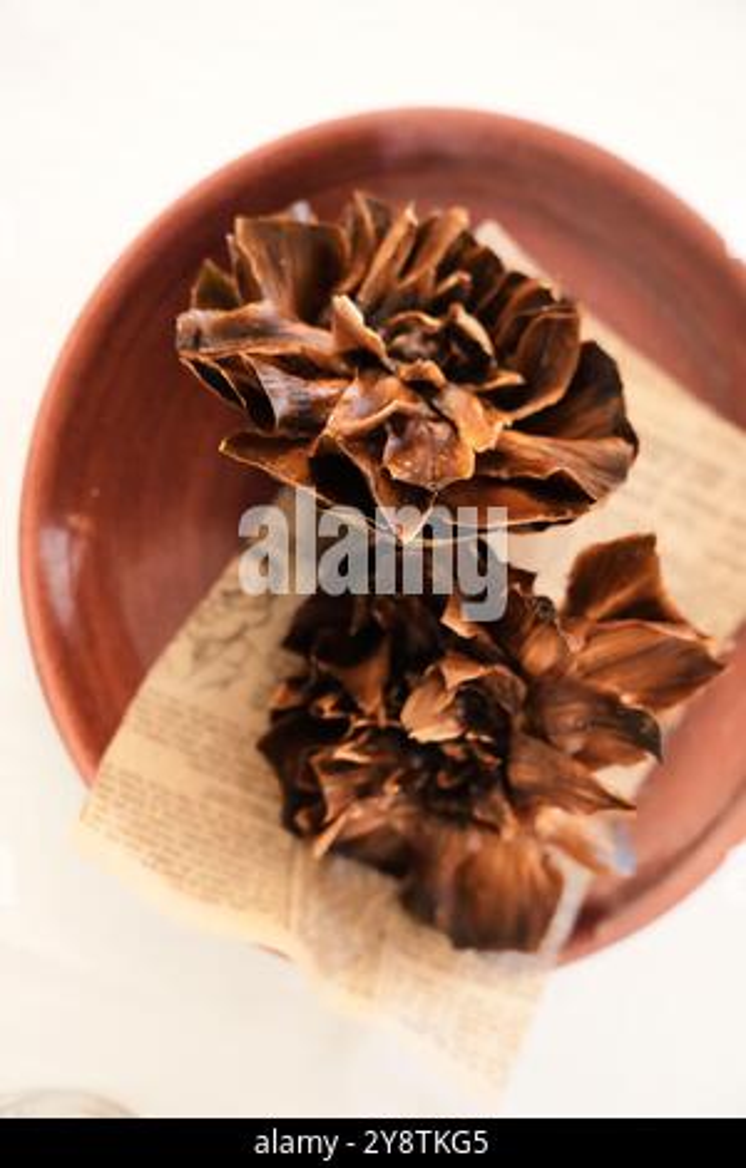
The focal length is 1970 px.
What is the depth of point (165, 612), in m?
0.540
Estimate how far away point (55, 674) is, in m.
0.520
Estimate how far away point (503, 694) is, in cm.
48.0
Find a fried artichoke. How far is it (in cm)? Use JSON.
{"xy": [481, 731], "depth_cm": 48.3}
